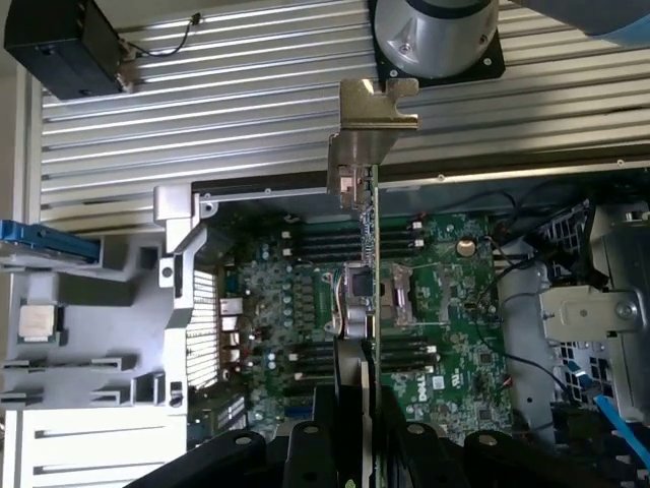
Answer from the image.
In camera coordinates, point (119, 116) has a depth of 52.8 centimeters.
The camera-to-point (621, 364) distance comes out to 35.0 centimeters.
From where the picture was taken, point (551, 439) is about 39.7 centimeters away.
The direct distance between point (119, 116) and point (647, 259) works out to 61.6 centimeters.
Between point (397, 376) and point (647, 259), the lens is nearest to point (647, 259).
